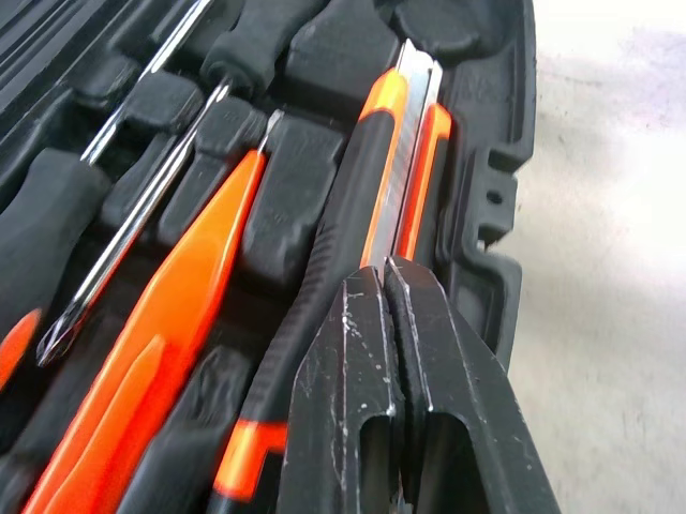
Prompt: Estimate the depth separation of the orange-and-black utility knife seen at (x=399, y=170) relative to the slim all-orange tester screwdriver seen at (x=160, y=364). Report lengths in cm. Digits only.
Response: 3.4

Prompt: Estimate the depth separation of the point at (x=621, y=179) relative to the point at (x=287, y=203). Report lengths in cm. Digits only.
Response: 4.4

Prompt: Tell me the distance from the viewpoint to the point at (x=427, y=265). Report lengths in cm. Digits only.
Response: 11.9

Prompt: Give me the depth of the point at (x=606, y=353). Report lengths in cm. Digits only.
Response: 12.5

